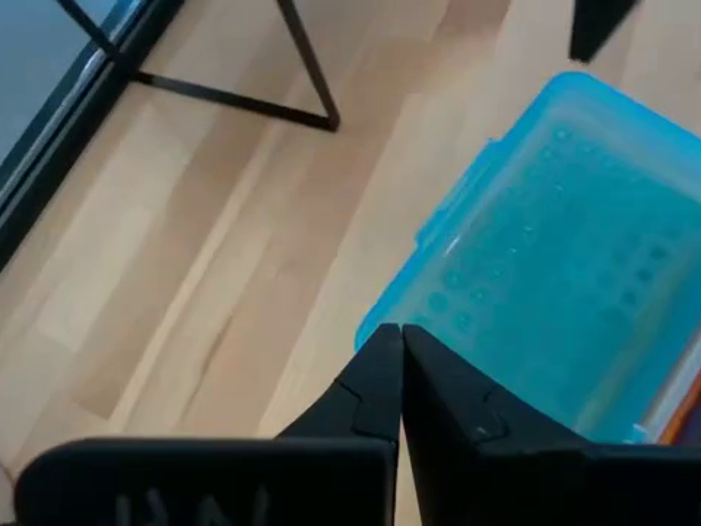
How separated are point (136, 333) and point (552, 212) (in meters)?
0.28

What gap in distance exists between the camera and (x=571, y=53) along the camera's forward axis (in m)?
0.19

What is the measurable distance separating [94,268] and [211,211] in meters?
0.09

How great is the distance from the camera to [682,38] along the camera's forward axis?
327 mm

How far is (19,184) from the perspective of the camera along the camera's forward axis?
1.195ft

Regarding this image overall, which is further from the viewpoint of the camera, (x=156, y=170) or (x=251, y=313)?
(x=156, y=170)

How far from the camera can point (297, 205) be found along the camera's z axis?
330 millimetres

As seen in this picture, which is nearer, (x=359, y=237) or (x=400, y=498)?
(x=400, y=498)

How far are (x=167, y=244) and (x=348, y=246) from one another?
0.13 meters

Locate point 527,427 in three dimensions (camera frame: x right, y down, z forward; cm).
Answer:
(2.3, 2.2, 6.1)

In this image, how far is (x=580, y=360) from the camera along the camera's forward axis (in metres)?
0.25

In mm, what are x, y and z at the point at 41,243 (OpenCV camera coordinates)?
(-231, -15, 355)

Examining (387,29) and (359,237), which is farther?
(387,29)

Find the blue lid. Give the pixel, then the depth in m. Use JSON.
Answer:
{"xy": [587, 278], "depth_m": 0.270}

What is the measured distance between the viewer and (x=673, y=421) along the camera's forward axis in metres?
0.23

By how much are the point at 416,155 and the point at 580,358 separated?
6.58 inches

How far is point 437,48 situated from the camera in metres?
0.36

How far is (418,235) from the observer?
30.2cm
